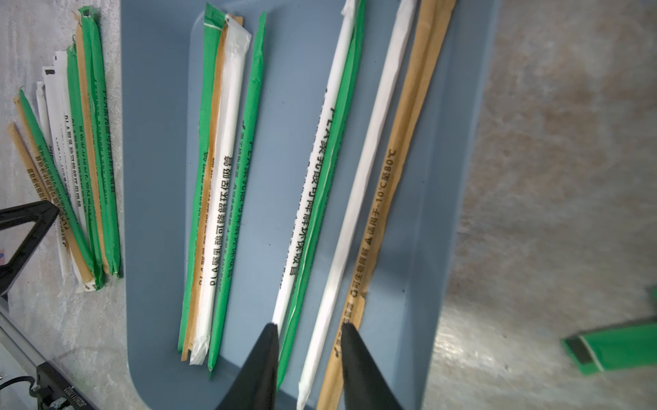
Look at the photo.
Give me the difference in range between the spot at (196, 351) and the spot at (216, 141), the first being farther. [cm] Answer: Subtracting the depth of the spot at (216, 141) from that of the spot at (196, 351) gives 2.8 cm.
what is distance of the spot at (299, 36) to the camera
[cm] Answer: Looking through the camera, the spot at (299, 36) is about 13.2 cm away.
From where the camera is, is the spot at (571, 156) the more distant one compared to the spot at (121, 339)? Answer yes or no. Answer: no
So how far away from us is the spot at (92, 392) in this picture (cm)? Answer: The estimated depth of the spot at (92, 392) from the camera is 28.4 cm.
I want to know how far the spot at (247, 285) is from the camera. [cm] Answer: The scene depth at the spot at (247, 285) is 16.3 cm.
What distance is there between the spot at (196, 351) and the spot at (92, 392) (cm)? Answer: The direct distance between the spot at (196, 351) and the spot at (92, 392) works out to 24.1 cm.
